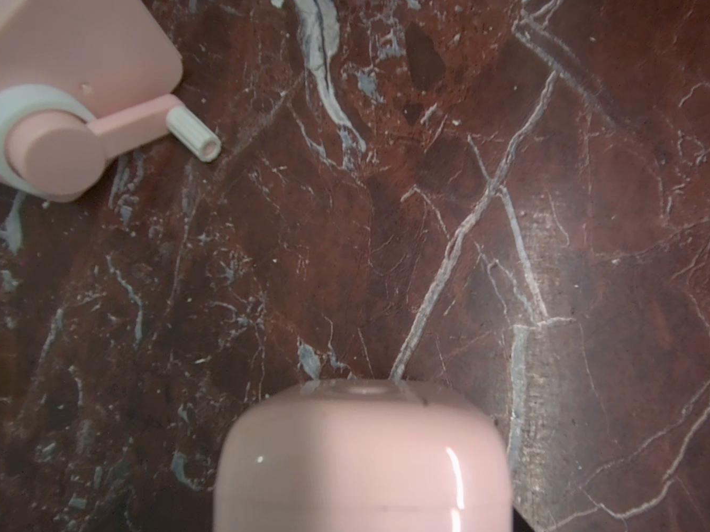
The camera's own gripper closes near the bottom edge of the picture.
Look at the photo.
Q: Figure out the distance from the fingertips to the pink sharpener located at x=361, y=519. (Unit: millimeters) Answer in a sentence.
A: Right now, the pink sharpener located at x=361, y=519 is 42 mm from the gripper tips.
